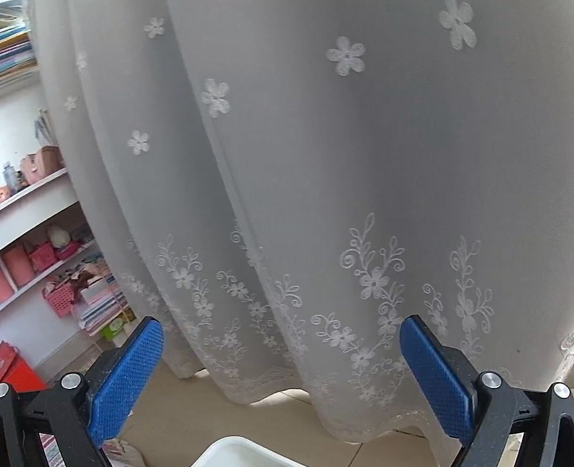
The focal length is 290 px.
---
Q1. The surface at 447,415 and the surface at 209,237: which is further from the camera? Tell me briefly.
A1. The surface at 209,237, it's more distant.

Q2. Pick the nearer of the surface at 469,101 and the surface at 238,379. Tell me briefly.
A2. The nearer one is the surface at 469,101.

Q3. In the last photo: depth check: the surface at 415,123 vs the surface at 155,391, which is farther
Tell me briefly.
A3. The surface at 155,391 is more distant.

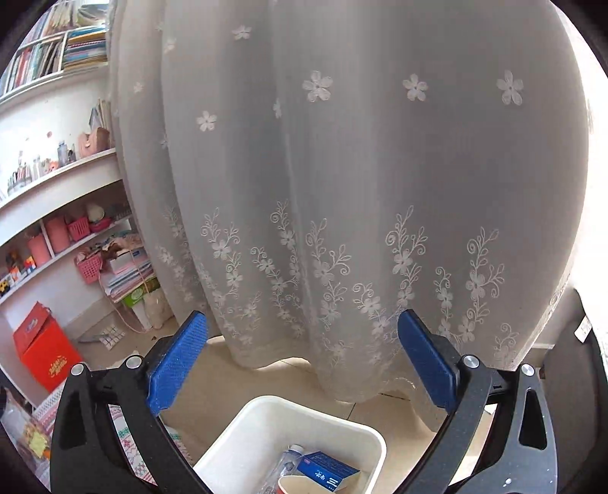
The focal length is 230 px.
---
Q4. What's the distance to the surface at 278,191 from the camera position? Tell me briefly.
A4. Around 0.419 metres.

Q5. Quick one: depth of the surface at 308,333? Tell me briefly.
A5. 0.548 metres from the camera.

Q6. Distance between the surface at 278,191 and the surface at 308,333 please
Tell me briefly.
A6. 0.340 metres

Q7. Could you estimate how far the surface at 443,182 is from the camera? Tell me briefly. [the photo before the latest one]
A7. Close to 0.221 metres.

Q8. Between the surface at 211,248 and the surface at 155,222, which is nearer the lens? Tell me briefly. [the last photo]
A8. That's the surface at 211,248.

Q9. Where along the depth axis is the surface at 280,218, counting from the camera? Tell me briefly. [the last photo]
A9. 0.445 metres, roughly.

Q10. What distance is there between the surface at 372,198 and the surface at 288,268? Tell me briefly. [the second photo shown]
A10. That's roughly 0.269 metres.

